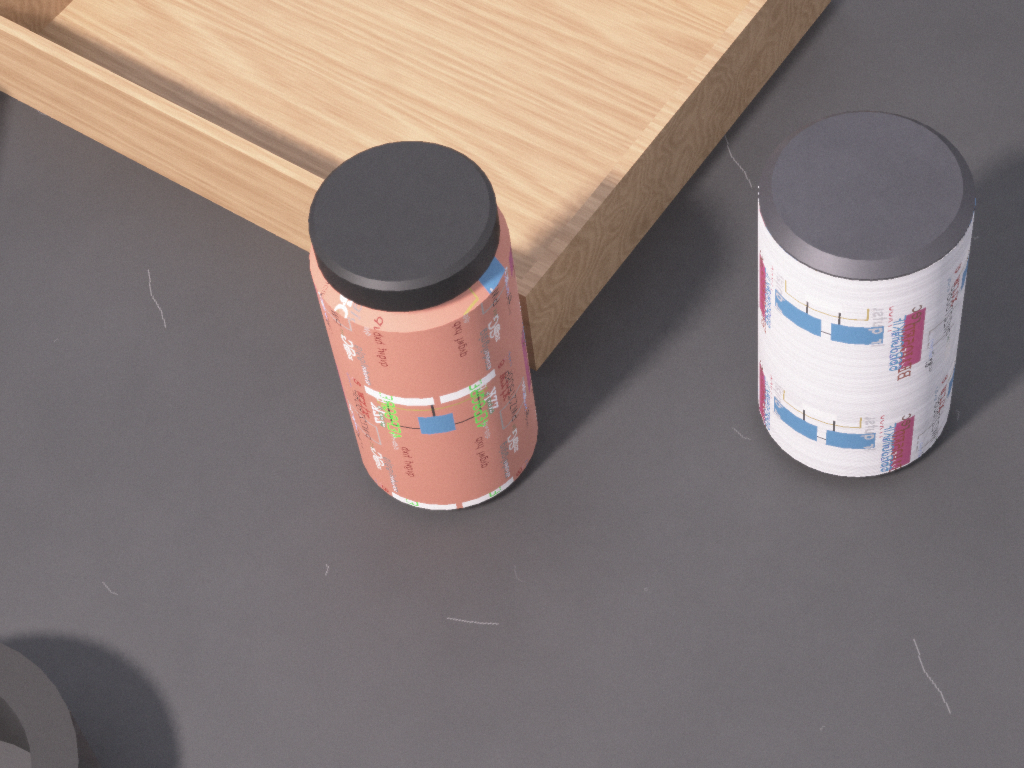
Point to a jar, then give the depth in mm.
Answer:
[424,322], 692 mm

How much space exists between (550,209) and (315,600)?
18.0 centimetres

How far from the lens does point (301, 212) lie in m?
0.834

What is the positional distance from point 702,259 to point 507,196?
79 millimetres

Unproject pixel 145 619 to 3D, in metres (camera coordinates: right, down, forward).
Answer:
(-0.125, 0.080, 0.773)

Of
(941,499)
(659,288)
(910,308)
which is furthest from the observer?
(659,288)

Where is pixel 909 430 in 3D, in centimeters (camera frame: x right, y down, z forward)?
(13.2, 1.5, 75.6)

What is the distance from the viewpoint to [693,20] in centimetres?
89.9

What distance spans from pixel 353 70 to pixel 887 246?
292mm

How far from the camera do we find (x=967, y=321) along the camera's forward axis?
0.811 meters

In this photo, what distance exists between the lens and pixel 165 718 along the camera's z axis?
0.752m

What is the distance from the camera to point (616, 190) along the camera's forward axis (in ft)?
2.637

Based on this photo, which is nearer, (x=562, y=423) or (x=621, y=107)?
(x=562, y=423)

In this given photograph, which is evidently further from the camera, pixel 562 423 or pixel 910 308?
pixel 562 423

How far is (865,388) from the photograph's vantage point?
0.729 metres

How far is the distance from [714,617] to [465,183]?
0.171m

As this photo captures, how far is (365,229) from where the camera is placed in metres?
0.690

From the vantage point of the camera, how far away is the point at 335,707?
2.455ft
